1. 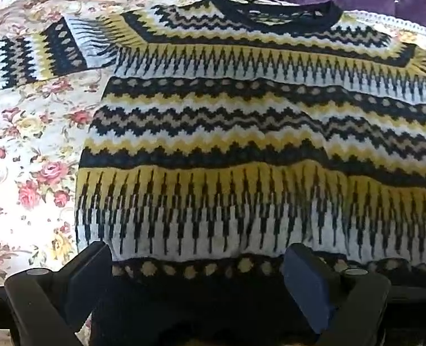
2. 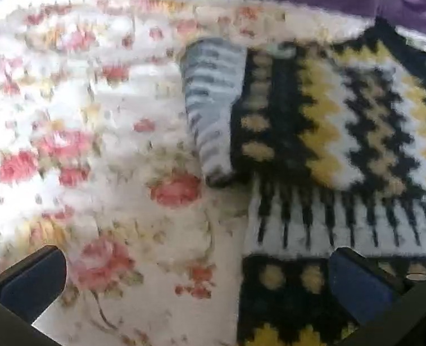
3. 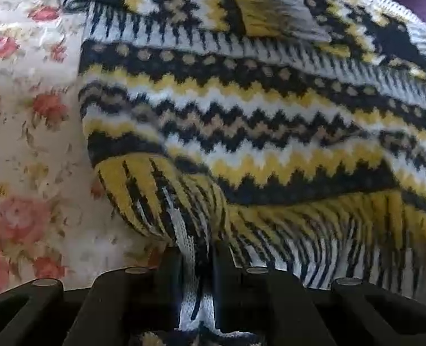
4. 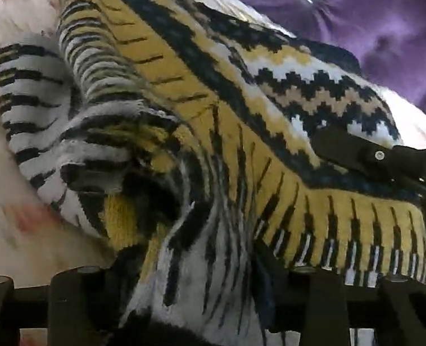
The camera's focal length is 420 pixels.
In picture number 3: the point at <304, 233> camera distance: 22 cm
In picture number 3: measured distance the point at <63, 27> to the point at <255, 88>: 15 cm
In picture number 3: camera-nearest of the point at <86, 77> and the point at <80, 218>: the point at <80, 218>
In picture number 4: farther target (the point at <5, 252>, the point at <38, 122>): the point at <38, 122>
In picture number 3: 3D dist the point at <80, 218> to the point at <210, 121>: 10 cm
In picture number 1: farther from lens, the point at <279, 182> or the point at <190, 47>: the point at <190, 47>
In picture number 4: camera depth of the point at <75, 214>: 15 cm
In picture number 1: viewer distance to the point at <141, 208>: 32 cm
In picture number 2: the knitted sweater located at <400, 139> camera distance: 21 cm
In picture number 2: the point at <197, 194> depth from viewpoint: 20 cm
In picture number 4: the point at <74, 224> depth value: 16 cm
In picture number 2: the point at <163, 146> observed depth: 22 cm
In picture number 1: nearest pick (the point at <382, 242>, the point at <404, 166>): the point at <382, 242>
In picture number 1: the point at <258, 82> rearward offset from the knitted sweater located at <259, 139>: 7 cm
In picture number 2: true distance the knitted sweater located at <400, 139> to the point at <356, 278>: 12 cm
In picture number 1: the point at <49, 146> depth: 37 cm
